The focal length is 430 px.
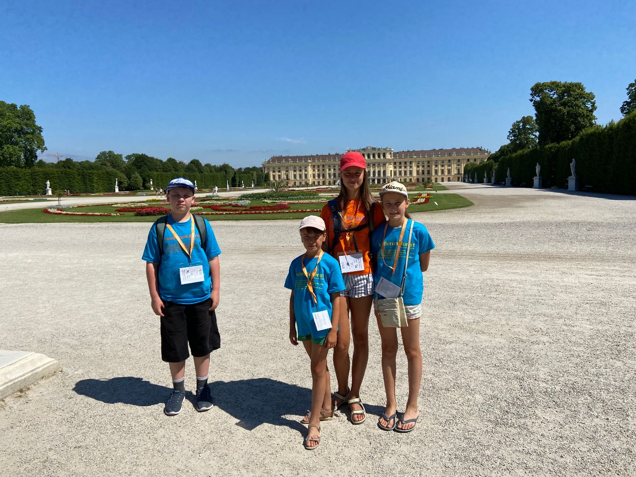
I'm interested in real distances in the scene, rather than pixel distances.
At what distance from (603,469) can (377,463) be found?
1.19m

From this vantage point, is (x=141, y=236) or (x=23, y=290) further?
(x=141, y=236)

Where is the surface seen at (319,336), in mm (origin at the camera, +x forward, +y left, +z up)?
(2676, -7, -606)

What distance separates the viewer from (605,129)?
1044 inches

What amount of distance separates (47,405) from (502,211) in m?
16.1

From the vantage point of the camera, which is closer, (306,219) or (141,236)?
(306,219)

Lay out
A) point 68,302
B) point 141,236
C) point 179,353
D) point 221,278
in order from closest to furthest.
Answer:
1. point 179,353
2. point 68,302
3. point 221,278
4. point 141,236

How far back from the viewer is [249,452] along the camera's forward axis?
8.39 feet

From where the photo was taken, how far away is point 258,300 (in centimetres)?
588

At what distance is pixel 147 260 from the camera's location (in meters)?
3.18

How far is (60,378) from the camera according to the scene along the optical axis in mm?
3605

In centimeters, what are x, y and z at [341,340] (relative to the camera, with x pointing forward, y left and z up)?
(281, -16, -66)

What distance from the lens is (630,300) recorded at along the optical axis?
5277mm

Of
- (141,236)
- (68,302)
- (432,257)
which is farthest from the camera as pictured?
(141,236)

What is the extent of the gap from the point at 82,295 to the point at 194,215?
154 inches

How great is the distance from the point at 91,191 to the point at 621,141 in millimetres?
52591

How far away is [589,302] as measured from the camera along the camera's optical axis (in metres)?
5.30

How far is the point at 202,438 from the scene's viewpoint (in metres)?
2.74

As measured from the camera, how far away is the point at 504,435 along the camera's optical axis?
2.64m

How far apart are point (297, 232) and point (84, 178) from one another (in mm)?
47731

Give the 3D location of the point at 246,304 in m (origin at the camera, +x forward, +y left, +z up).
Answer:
(5.69, 0.94, -0.86)

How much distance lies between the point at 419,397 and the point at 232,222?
13709 mm

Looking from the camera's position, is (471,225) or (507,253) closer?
(507,253)
